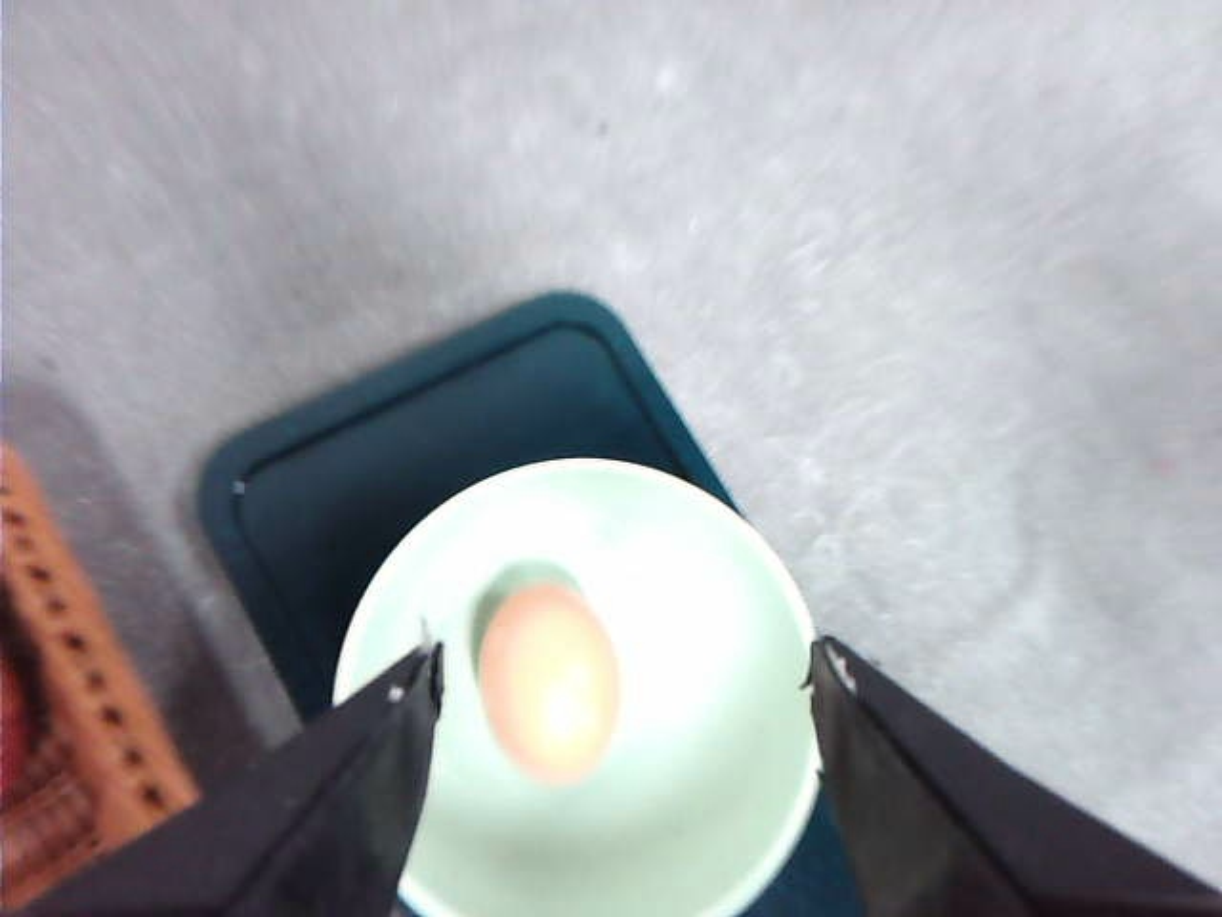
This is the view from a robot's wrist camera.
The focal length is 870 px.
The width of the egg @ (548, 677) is 4.4 centimetres.
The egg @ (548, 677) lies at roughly 27.4 centimetres from the camera.
